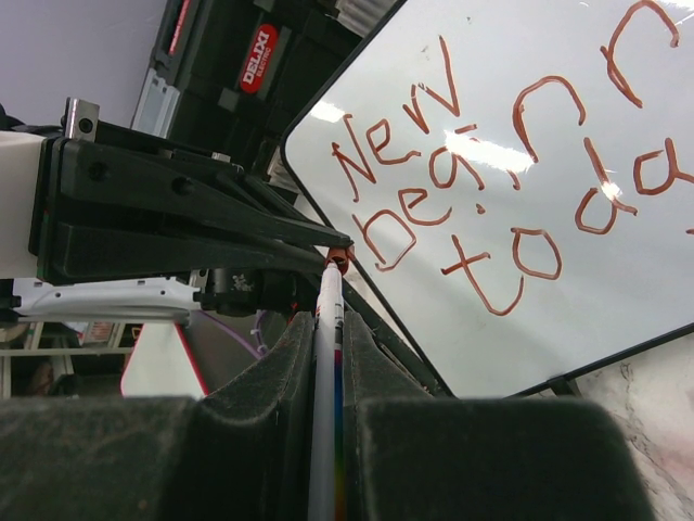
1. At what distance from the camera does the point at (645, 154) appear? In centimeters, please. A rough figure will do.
About 26 centimeters from the camera.
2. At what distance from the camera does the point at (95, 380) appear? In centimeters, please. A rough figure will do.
About 250 centimeters from the camera.
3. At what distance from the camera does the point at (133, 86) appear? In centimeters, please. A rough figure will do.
About 63 centimeters from the camera.
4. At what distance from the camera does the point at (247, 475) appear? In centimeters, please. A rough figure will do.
About 4 centimeters from the camera.
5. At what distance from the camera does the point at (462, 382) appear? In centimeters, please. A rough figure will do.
About 36 centimeters from the camera.
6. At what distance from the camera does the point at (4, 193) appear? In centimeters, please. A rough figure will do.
About 17 centimeters from the camera.
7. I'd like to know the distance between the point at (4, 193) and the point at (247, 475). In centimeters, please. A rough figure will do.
It's about 18 centimeters.
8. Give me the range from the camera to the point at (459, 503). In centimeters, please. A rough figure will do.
3 centimeters.
